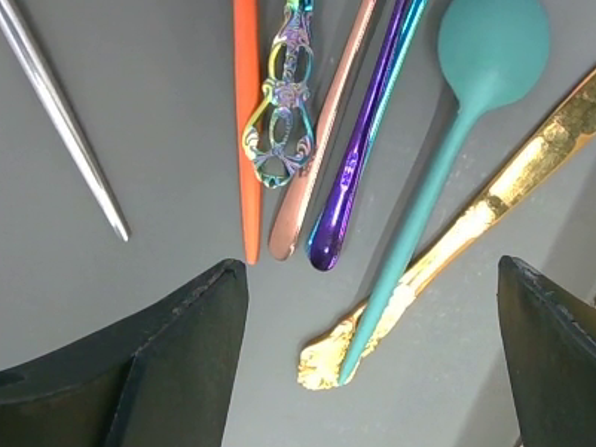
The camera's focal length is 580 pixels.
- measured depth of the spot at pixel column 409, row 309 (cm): 25.1
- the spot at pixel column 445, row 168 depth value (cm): 21.4
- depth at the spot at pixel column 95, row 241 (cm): 24.0
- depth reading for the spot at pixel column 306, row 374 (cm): 26.3
